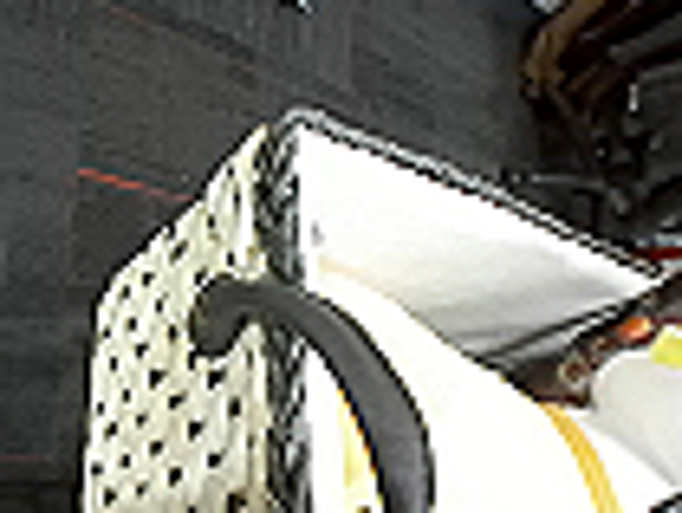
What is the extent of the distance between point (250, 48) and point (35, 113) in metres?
0.48

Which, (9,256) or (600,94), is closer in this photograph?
(9,256)

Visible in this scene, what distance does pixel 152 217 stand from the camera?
924mm

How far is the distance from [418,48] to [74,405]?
127.5 cm

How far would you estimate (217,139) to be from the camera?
1056mm

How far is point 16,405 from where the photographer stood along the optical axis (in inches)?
27.85

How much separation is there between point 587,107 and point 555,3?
35.3 centimetres

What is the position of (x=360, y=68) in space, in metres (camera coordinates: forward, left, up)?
(1.407, -0.042, 0.442)

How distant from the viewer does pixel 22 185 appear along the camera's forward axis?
788 millimetres

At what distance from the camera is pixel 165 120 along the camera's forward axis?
987 millimetres

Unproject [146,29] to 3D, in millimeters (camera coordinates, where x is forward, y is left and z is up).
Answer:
(1008, 342, 398)

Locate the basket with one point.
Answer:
(224, 386)

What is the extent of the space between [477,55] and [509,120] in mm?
220

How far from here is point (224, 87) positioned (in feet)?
3.61

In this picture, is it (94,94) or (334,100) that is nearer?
(94,94)

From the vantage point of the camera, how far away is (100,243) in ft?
2.78

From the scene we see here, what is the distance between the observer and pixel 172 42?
104.2 cm

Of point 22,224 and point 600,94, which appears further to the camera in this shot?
point 600,94
